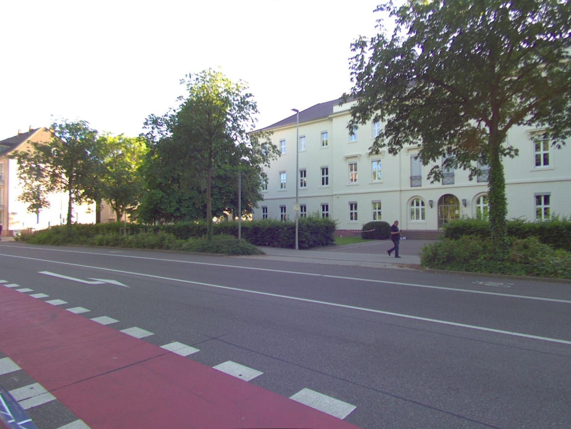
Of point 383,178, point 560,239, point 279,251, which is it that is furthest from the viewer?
point 383,178

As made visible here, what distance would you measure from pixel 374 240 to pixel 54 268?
23.6m

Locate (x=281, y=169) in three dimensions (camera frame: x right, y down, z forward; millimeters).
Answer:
(-535, -5395, 44017)

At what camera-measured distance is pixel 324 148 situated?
4012 centimetres

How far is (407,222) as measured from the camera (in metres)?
33.8

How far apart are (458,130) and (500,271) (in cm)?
427

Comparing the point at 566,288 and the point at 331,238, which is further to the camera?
the point at 331,238

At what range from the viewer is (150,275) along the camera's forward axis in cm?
1037

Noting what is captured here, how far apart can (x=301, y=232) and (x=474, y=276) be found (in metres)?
12.5

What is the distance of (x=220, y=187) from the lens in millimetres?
32520

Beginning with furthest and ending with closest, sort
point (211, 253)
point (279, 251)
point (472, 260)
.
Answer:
1. point (279, 251)
2. point (211, 253)
3. point (472, 260)

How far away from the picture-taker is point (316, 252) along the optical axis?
21166 millimetres

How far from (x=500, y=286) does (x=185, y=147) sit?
57.7 feet

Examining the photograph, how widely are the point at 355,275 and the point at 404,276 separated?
1.41 metres

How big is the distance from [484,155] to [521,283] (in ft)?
19.7

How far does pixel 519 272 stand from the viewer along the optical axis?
10357 mm

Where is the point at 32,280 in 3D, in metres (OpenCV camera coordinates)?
(-6.75, 1.71, 9.38)

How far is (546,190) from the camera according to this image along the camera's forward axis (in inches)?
1061

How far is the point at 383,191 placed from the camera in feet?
115

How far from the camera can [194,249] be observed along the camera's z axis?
19.5 meters

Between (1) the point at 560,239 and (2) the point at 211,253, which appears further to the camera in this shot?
(2) the point at 211,253

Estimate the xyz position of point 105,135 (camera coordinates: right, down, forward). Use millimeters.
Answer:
(-23564, -10073, 46123)

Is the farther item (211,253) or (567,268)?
(211,253)
